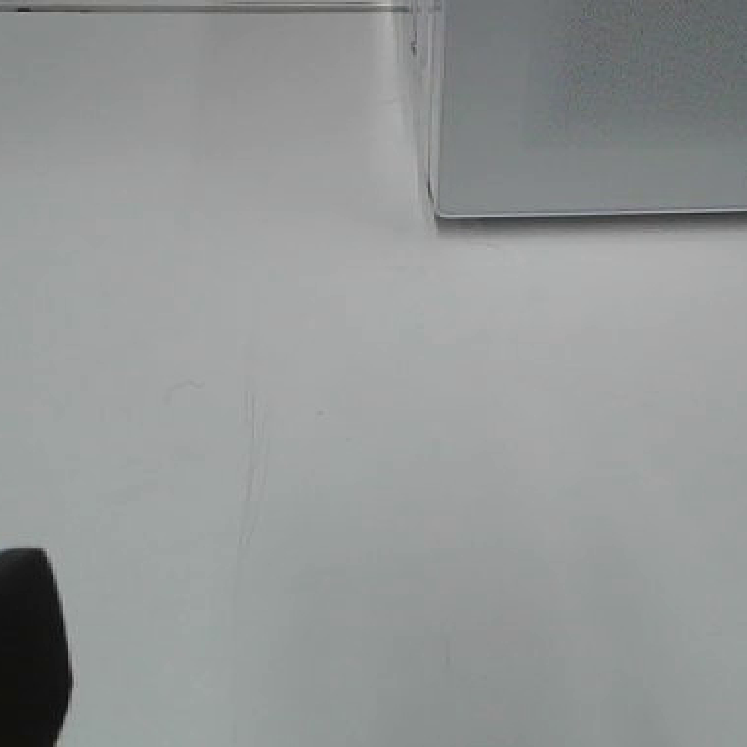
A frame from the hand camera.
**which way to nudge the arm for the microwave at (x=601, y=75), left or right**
Right

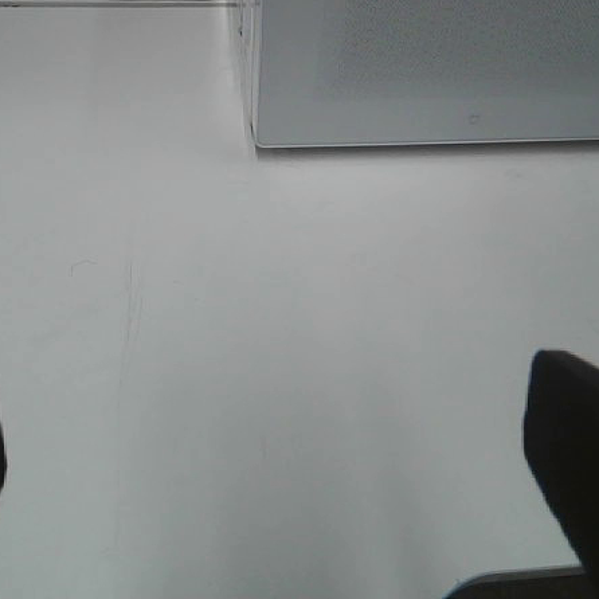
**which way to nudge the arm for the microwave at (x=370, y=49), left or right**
Right

